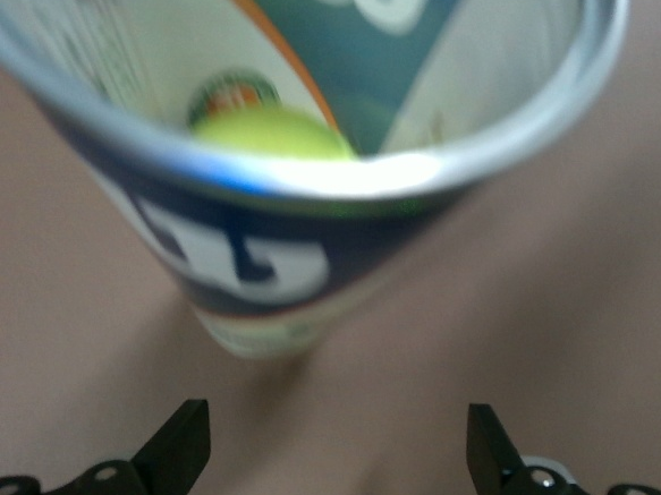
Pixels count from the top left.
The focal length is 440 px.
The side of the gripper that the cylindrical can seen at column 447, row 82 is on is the right.
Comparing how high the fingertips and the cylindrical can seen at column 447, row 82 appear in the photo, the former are lower.
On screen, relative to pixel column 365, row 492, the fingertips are higher.
